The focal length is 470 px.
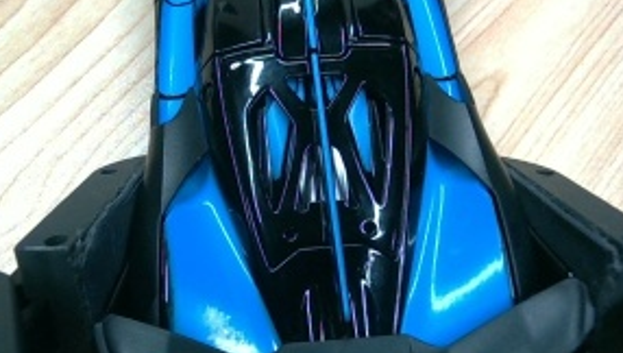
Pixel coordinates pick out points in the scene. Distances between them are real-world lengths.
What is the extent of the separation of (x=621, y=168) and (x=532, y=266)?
0.191ft

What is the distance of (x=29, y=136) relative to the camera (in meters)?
0.115

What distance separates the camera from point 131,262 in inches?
3.12

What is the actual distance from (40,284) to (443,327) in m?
0.060

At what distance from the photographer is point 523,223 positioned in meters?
0.085

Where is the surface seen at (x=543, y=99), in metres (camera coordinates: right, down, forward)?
(0.061, -0.020, 0.129)

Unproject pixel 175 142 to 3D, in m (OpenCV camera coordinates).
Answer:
(-0.025, -0.006, 0.085)

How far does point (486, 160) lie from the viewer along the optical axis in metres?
0.085

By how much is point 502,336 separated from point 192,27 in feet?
0.261

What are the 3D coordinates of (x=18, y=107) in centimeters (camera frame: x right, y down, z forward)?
(-7.5, -1.8, 11.9)

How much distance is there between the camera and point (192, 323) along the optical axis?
2.77 inches

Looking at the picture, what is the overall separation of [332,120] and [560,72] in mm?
85

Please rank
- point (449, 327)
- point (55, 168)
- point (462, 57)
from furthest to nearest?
point (462, 57) > point (55, 168) > point (449, 327)

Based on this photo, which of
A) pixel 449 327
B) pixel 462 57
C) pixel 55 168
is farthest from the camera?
pixel 462 57

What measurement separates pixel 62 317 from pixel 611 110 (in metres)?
0.137

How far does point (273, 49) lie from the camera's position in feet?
0.288

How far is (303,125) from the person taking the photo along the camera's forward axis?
0.082 metres

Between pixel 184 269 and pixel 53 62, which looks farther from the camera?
pixel 53 62

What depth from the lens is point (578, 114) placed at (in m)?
0.128

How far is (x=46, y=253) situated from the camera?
0.064 m

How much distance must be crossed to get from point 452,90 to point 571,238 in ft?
0.111

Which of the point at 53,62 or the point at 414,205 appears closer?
the point at 414,205

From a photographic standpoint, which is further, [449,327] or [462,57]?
[462,57]
